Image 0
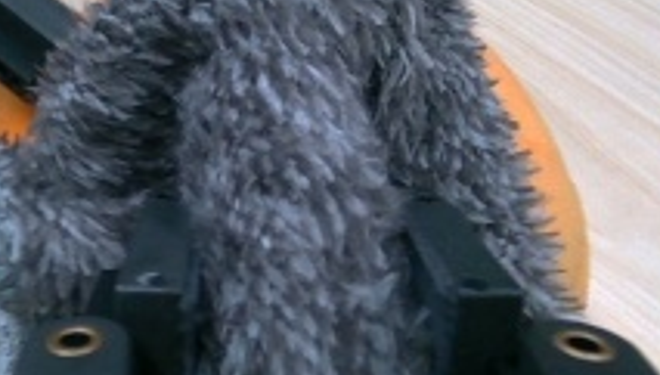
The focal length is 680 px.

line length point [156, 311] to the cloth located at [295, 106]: 0.028 m
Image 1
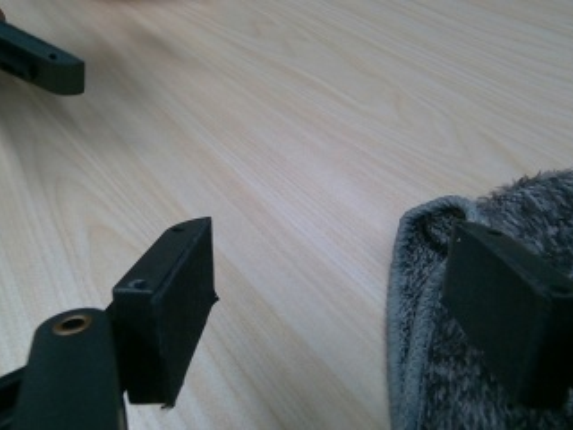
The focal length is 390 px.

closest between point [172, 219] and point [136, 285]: point [136, 285]
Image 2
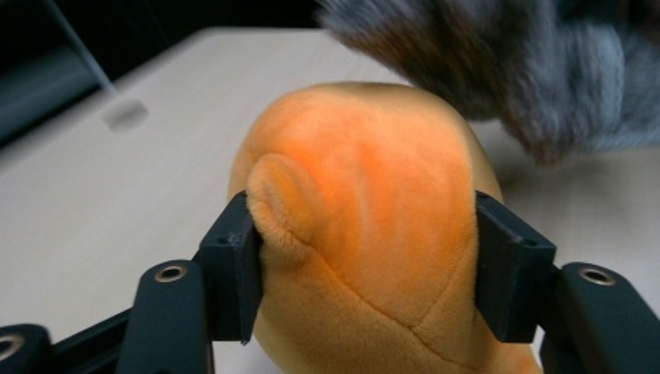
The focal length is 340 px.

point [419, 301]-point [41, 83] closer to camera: point [419, 301]
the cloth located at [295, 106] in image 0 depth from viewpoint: 0.078 m
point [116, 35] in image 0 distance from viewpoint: 0.087 m
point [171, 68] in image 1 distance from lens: 0.265 m
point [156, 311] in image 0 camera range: 0.066 m
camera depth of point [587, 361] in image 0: 0.068 m
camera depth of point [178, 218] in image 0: 0.080 m
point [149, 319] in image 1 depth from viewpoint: 0.065 m
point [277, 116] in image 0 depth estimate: 0.077 m
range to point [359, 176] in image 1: 0.192 m
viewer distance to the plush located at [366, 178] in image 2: 0.078 m
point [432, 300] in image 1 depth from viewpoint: 0.136 m
